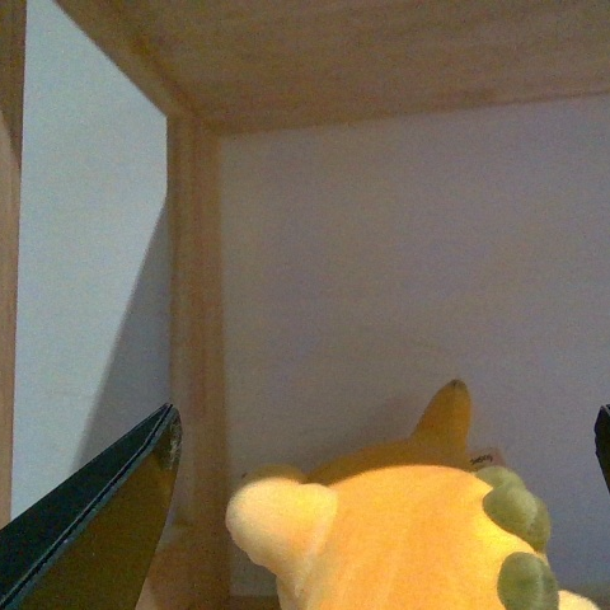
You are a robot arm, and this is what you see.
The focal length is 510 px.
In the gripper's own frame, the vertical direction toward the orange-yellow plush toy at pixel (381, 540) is down.
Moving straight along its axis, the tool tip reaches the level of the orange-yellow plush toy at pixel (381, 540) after 2 inches.
